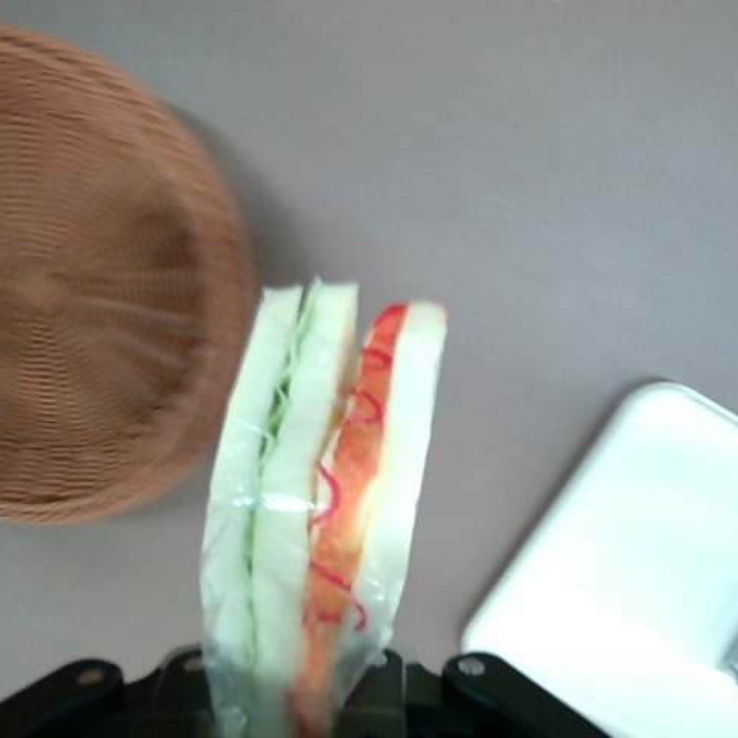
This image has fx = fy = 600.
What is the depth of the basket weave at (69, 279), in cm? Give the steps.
Real span ≈ 27.6 cm
Edge pixels: (69, 46), (69, 520)
Apparent span = 520 − 46 = 474 px
Distance from the camera = focal length × real span ÷ apparent span = 600 × 27.6 ÷ 474 = 34.9 cm
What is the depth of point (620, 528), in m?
0.429
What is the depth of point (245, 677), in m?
0.105
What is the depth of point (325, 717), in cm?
10.3
